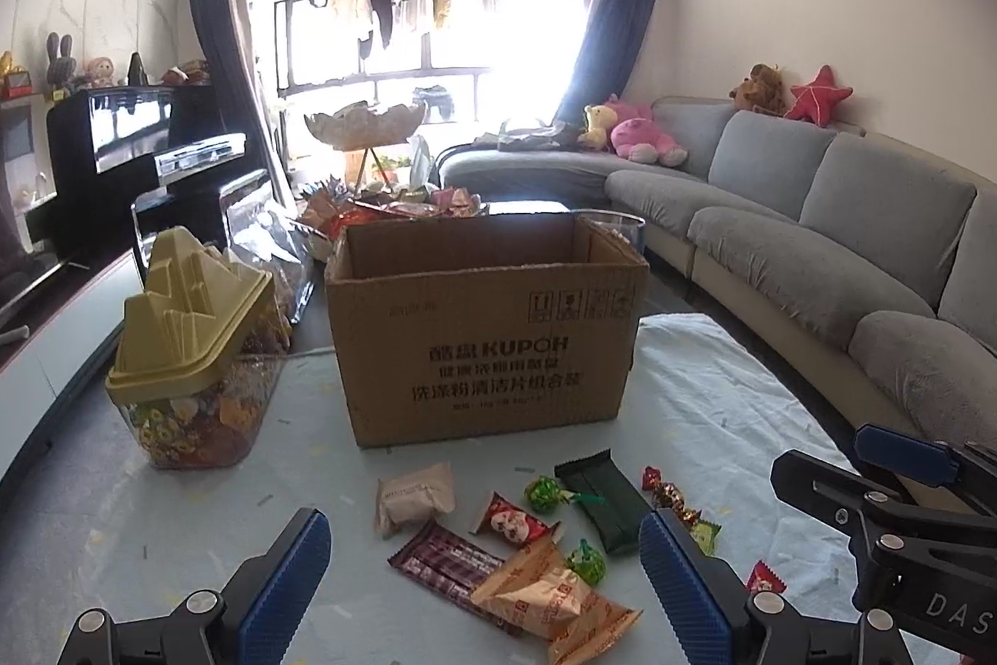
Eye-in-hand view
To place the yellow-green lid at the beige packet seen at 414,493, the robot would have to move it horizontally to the right in the image.
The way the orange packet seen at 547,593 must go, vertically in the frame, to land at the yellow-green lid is up.
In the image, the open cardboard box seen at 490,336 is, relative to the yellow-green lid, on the right.
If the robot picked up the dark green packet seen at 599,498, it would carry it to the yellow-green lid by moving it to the left in the frame.
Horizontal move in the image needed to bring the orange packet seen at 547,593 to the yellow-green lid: left.
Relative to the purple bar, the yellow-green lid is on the left in the image.
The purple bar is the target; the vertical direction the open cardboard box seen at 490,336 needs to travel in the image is down.
